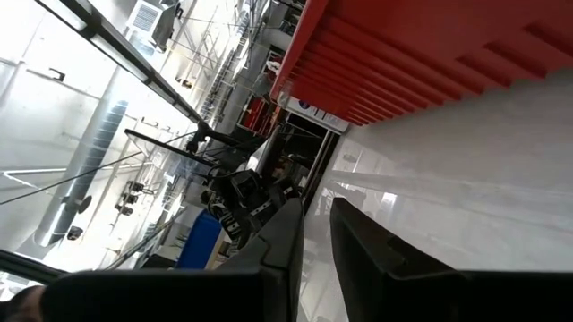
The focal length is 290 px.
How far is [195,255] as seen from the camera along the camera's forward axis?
2.042 m

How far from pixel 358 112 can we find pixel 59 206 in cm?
312.2

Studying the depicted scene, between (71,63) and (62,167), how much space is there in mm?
988

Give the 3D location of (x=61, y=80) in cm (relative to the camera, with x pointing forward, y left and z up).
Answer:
(238.8, 189.9, 68.6)

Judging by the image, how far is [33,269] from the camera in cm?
66.6

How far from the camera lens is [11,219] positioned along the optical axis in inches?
91.29

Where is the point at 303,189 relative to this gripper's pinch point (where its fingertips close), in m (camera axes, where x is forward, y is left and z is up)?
(0.757, -0.032, -0.062)

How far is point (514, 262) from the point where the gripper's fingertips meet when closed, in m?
0.201

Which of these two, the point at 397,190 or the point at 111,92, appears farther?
the point at 111,92

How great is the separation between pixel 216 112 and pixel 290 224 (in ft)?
15.796

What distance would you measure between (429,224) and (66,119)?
3194mm

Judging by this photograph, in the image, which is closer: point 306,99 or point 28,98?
point 306,99

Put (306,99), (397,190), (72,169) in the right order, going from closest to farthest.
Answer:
1. (397,190)
2. (306,99)
3. (72,169)

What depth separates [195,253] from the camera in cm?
204.4

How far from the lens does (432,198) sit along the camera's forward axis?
336 millimetres

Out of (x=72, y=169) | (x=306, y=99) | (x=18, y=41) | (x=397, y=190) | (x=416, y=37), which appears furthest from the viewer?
(x=72, y=169)

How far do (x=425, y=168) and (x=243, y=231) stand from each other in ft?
1.349

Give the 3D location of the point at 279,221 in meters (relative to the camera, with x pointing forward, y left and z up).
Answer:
(0.082, 0.003, -0.017)

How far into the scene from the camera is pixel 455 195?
0.995ft

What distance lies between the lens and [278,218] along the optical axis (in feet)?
0.278

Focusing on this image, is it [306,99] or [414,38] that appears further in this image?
[306,99]

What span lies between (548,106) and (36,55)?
2857 mm

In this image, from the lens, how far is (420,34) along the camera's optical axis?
0.814ft

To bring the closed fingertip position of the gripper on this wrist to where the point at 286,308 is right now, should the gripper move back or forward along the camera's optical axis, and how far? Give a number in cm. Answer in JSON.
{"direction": "back", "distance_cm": 5.2}

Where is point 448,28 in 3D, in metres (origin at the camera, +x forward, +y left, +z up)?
(0.228, -0.127, 0.107)

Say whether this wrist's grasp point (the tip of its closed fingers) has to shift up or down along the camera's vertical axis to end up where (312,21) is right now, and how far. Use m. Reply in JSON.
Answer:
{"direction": "up", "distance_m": 0.156}

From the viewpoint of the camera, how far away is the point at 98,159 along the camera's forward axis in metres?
2.923
